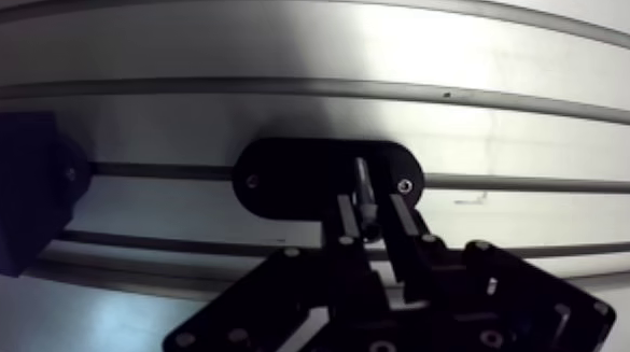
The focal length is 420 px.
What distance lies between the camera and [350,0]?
0.200 m

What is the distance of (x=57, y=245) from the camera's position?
24.9 centimetres

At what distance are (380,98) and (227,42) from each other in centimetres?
8.6

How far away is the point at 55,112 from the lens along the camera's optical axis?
0.213m

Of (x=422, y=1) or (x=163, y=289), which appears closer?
(x=422, y=1)

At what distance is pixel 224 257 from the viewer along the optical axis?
250 mm

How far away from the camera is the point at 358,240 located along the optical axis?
0.140 m

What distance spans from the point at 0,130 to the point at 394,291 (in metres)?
0.255

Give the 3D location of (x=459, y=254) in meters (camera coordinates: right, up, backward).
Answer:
(0.049, -0.026, -0.132)

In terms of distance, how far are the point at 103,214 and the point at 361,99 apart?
0.172 metres

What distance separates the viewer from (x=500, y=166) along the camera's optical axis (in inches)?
9.00

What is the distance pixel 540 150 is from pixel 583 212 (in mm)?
66

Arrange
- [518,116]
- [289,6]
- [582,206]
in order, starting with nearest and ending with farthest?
1. [289,6]
2. [518,116]
3. [582,206]

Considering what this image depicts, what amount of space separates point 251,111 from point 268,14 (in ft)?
0.171

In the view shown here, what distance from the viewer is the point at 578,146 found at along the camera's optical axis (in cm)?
22.5

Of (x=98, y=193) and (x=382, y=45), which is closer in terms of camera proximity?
(x=382, y=45)

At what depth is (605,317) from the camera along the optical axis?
9.2cm

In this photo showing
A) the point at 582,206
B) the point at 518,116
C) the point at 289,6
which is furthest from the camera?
the point at 582,206

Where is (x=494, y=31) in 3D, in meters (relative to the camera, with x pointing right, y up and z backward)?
(0.098, 0.078, -0.200)

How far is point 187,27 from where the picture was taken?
19.9 cm

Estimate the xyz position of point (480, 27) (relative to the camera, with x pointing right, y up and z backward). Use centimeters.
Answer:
(9.0, 7.9, -19.9)

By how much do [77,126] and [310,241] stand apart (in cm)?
15.8

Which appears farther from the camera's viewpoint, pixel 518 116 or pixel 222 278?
pixel 222 278
